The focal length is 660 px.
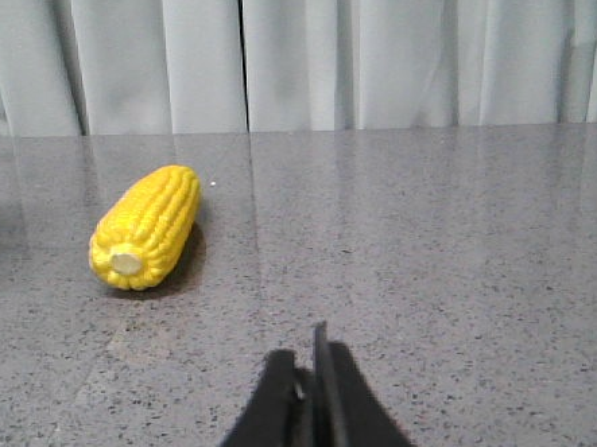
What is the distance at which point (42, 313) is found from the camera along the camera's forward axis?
376 mm

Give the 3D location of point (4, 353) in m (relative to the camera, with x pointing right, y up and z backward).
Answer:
(-0.148, -0.065, -0.337)

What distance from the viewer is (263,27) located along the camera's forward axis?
73.5 centimetres

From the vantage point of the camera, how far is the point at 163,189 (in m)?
0.44

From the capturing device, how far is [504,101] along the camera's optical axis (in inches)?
29.66

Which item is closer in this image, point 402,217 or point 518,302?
point 518,302

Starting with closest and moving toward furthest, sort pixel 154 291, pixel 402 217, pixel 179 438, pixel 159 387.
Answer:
pixel 179 438, pixel 159 387, pixel 154 291, pixel 402 217

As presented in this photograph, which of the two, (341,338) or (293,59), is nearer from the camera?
(341,338)

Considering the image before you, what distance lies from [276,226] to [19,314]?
0.19m

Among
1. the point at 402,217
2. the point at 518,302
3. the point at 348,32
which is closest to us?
the point at 518,302

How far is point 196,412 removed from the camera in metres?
0.28

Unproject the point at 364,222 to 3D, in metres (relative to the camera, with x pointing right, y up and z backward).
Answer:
(0.049, 0.001, -0.489)

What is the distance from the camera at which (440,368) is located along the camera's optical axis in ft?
1.01

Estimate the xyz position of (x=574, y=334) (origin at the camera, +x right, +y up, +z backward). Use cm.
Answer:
(13.7, -5.5, -33.2)

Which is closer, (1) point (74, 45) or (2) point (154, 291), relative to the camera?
(2) point (154, 291)

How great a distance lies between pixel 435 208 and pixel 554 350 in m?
0.21

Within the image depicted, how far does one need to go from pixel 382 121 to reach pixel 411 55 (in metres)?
0.08

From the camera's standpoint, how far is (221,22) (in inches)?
28.87

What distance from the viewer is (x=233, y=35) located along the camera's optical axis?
73.9cm

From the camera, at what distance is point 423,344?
0.33 meters

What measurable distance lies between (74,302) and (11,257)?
93 millimetres

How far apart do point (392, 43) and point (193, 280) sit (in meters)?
0.44

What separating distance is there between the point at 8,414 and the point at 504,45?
624 millimetres
